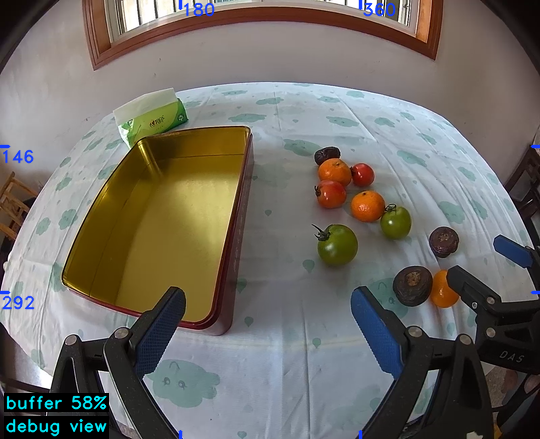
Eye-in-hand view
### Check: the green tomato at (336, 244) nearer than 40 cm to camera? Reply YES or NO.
YES

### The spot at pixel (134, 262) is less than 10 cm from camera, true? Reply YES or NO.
NO

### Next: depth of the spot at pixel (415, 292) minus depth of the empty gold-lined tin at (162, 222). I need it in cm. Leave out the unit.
-7.5

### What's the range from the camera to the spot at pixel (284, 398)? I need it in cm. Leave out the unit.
12.3

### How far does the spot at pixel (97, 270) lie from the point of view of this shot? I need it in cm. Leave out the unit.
17.7

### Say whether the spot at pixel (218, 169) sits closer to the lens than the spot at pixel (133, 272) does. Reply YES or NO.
NO

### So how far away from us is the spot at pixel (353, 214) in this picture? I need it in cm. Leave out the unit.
21.0

